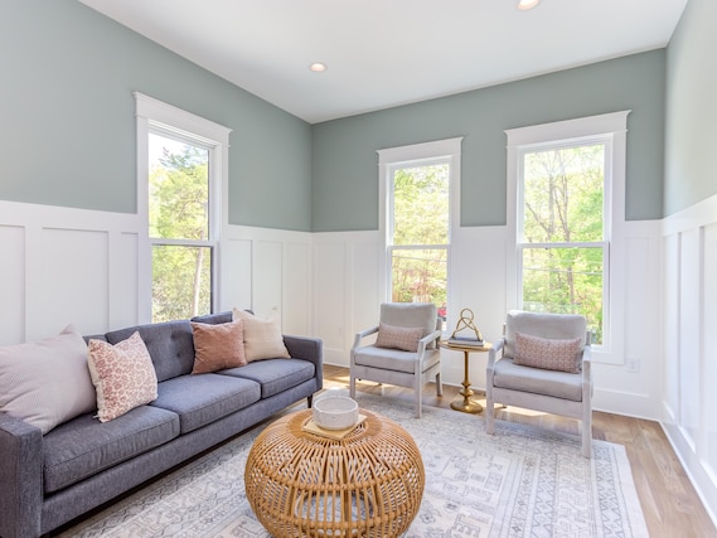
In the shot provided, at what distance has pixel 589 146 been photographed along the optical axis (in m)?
3.74

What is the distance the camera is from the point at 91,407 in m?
2.11

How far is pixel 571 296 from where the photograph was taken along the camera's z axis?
12.4 feet

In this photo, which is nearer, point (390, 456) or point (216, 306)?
point (390, 456)

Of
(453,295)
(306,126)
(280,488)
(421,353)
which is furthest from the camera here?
(306,126)

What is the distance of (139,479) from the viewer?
2.02 m

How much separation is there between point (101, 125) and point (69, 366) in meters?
1.74

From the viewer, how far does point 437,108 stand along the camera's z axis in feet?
14.3

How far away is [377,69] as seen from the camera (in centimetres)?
372

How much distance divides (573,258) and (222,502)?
346cm

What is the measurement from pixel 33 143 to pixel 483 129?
3.76m

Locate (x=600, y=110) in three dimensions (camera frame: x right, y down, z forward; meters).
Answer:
(2.13, -1.40, 3.63)

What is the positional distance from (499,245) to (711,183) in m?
1.85

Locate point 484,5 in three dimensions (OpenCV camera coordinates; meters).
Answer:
(0.87, -1.83, 2.82)

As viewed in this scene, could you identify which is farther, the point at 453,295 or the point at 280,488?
the point at 453,295

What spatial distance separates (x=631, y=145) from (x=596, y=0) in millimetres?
1286

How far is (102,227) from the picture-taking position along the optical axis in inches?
110

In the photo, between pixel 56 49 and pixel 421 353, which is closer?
pixel 56 49

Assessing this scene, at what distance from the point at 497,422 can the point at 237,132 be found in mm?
3582

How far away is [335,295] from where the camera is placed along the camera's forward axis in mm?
4930

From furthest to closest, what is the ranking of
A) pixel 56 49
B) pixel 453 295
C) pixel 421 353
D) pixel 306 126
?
pixel 306 126, pixel 453 295, pixel 421 353, pixel 56 49

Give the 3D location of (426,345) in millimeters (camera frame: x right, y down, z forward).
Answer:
(617, 704, 3689)

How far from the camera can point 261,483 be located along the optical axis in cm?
176
